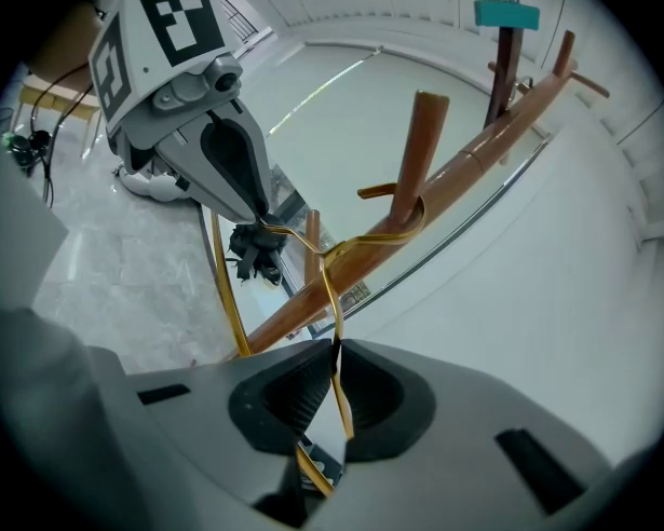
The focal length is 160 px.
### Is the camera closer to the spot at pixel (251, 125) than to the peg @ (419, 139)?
No.

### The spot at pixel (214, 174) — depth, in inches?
3.9 inches.

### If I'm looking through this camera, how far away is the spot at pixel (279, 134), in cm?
130.1 centimeters.

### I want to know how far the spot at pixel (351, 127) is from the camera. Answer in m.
0.972 meters.

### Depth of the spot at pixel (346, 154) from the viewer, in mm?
987 millimeters.

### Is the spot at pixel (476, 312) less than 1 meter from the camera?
Yes.

